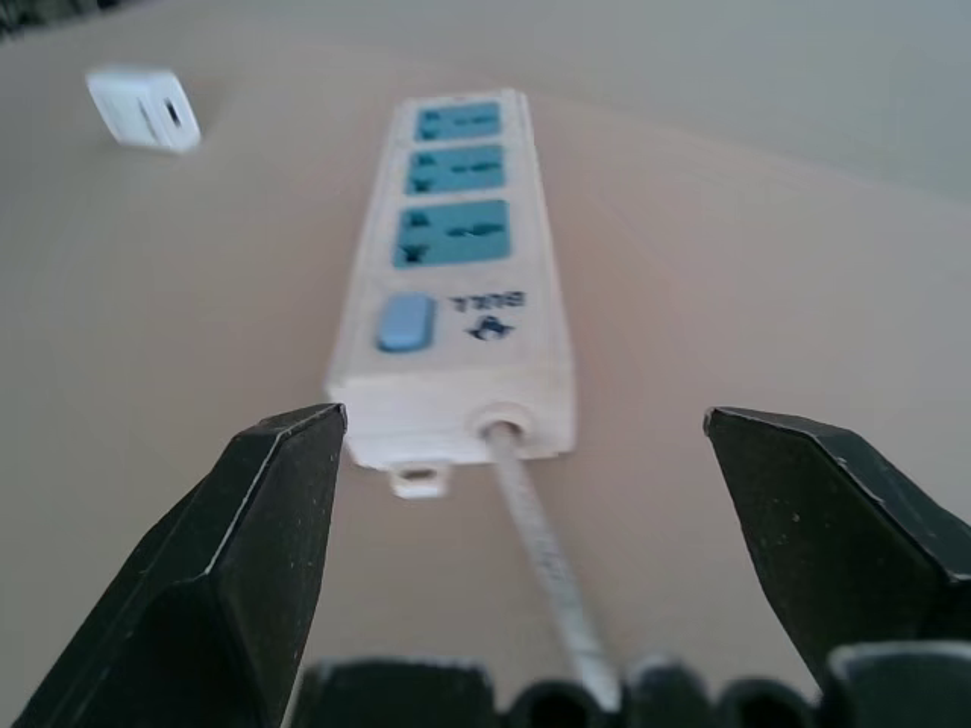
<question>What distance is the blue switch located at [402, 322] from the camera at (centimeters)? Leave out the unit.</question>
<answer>16.6</answer>
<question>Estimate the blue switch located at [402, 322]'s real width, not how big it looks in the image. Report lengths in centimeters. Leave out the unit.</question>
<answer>1.5</answer>
